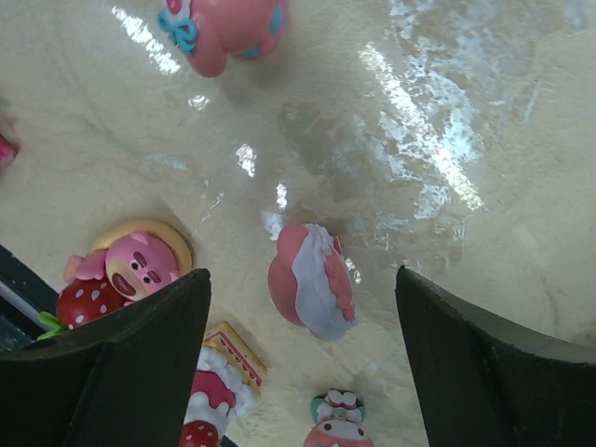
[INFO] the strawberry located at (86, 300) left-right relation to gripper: Left
